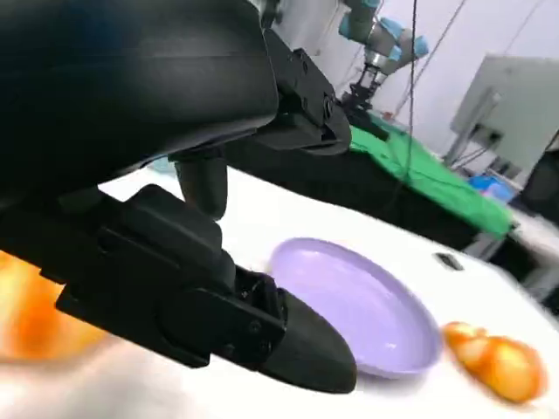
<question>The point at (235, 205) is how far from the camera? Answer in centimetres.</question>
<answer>49.6 centimetres</answer>
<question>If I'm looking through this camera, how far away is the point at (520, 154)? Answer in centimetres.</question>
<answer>121.1 centimetres</answer>
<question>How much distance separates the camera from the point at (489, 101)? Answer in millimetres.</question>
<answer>1358 millimetres</answer>
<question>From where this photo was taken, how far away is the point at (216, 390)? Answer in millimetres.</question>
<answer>233 millimetres</answer>
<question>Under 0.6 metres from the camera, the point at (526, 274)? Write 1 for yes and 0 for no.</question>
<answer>0</answer>
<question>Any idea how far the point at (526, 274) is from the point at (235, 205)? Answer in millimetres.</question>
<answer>1183 millimetres</answer>
